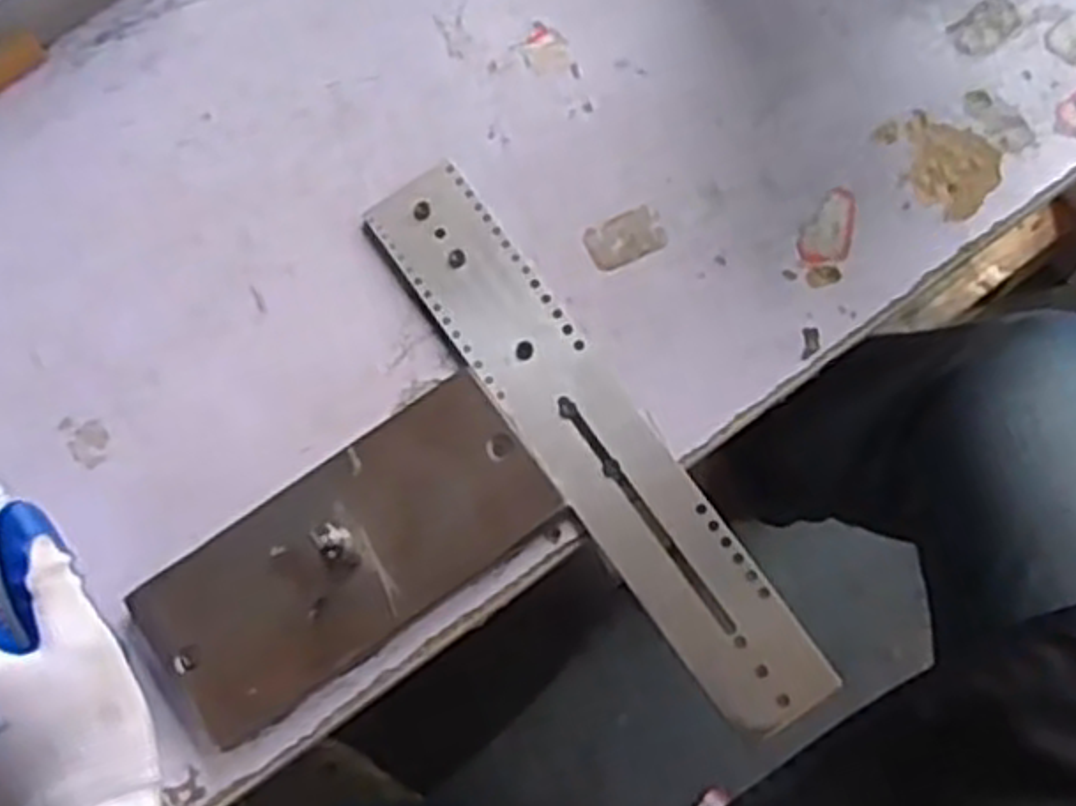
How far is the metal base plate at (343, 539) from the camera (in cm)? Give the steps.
Edges: (166, 693), (525, 451)
True span: about 18.7 cm
Apparent span = sqrt((525 - 166)^2 + (693 - 451)^2) = 433 px
Focal length: about 1170 px
Depth = focal length * true span / apparent span = 1170 * 18.7 / 433 = 50.5 cm
